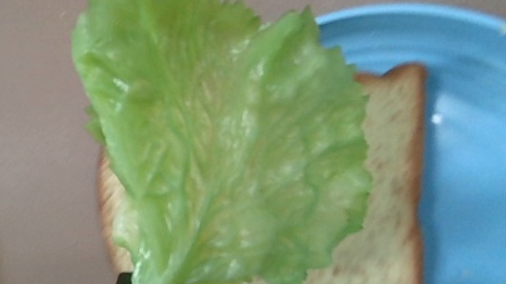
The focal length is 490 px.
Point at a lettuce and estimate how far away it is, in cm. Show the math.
Location: (225, 116)
Opposite edges: (126, 193), (366, 154)
Size in the image = sqrt((366 - 126)^2 + (193 - 154)^2) = 243 px
True size ≈ 6.9 cm
Distance from the camera = focal length * true size / size in the image = 490 * 6.9 / 243 = 13.9 cm
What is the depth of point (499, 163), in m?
0.19
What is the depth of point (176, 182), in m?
0.13
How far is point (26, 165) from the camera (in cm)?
35.7
